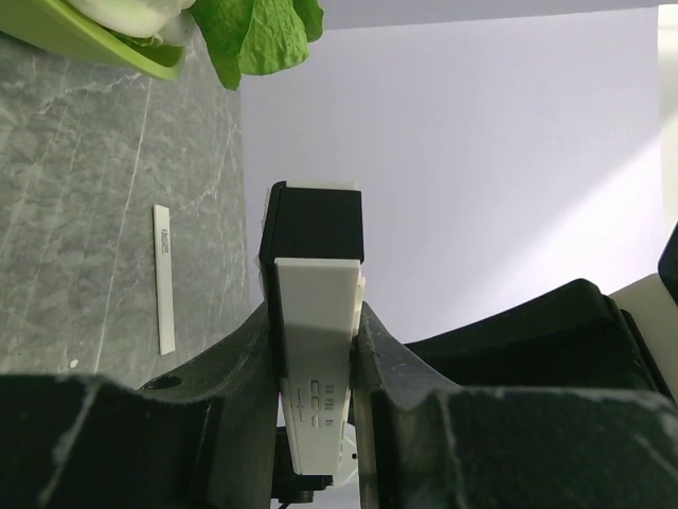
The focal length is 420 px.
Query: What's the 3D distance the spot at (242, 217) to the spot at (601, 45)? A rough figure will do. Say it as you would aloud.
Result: eight hundred five millimetres
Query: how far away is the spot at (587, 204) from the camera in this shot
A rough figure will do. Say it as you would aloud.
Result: eight hundred eighteen millimetres
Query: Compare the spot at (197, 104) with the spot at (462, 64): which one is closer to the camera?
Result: the spot at (197, 104)
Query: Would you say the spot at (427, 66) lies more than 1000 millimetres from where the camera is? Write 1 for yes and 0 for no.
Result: 0
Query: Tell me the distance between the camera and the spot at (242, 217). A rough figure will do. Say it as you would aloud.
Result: seven hundred eighty-two millimetres
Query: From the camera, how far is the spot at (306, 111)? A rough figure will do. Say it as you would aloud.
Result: eight hundred fifty-three millimetres
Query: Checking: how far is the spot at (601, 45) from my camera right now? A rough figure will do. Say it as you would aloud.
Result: eight hundred thirty-eight millimetres
